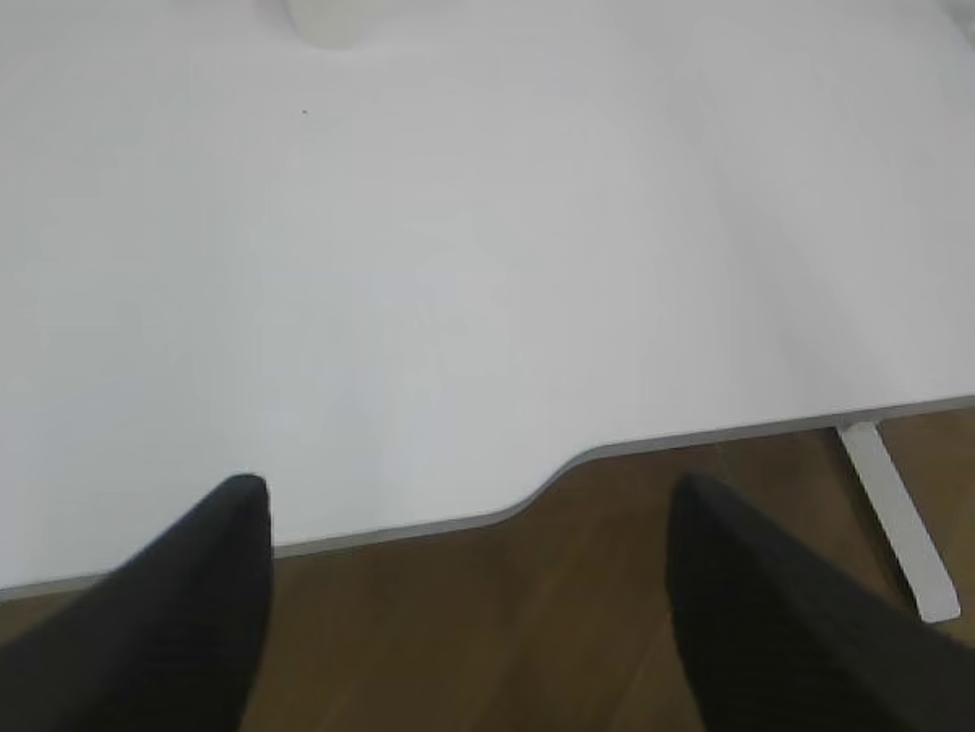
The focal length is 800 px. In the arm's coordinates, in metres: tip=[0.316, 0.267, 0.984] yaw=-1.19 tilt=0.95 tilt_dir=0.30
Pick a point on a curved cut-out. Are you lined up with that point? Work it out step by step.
Curved cut-out: pixel (554, 477)
Spot straight below the gripper: (393, 729)
Error right in the picture ~ 0.070 m
Error up in the picture ~ 0.108 m
Picture right, in the arm's axes = (cos(yaw), sin(yaw)) = (cos(-1.19), sin(-1.19)) = (0.372, -0.928)
Picture up, in the arm's axes = (-sin(yaw), cos(yaw)) = (0.928, 0.372)
Move = error right * picture right + error up * picture up = 0.070 * (0.372, -0.928) + 0.108 * (0.928, 0.372) = (0.126, -0.025) m
Goal = tip + move = (0.316, 0.267) + (0.126, -0.025) = (0.442, 0.242) m
Distance to move = sqrt(0.126**2 + (-0.025)**2) = 0.128 m
Lined up (within 0.02 m)? 0.128 >= 0.02, so no
